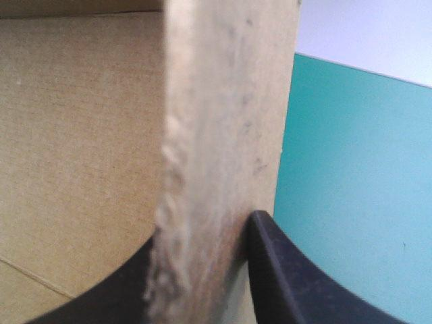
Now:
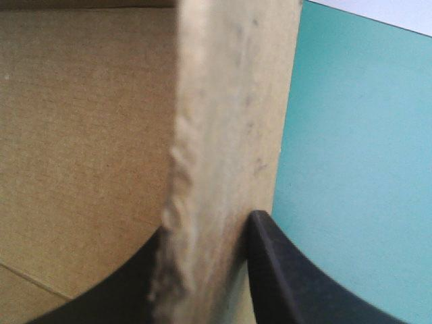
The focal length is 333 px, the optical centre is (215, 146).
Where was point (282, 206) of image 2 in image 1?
hidden
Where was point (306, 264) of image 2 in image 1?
on the gripper
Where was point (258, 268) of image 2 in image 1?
on the gripper
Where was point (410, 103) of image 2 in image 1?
[361, 132]
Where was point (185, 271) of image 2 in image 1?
moved
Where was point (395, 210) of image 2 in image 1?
[342, 220]
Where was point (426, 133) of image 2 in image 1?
[373, 156]
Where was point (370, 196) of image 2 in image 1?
[322, 209]
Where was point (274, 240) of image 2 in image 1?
on the gripper
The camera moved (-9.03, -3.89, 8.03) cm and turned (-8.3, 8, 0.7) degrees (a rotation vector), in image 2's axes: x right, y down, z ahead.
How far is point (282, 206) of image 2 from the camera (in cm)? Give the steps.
Same point in image 1: hidden, so can't triangulate
Estimated depth ≈ 36.9 cm
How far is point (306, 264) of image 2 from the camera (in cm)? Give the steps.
Same point in image 1: it moves with the camera, so can't triangulate
Estimated depth ≈ 8.4 cm
